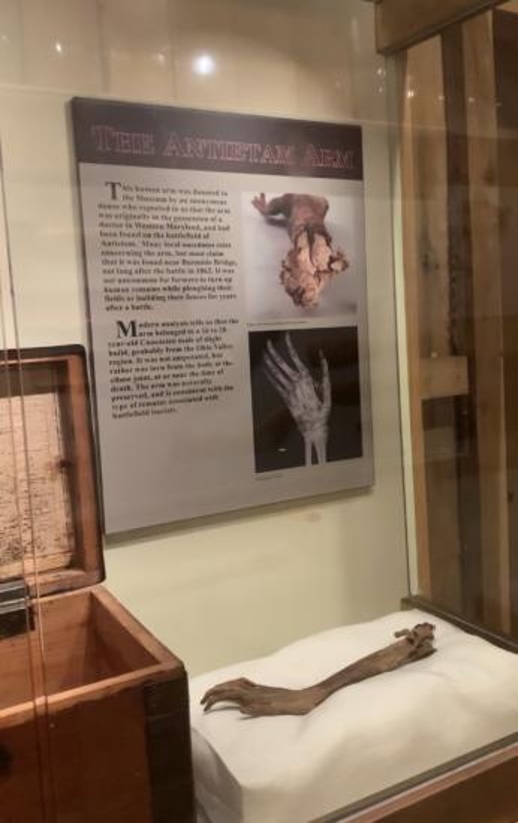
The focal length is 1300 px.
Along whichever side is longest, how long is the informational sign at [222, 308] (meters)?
0.690 m.
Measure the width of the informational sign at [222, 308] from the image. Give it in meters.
0.475 m.
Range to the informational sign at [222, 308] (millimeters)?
2264 mm.
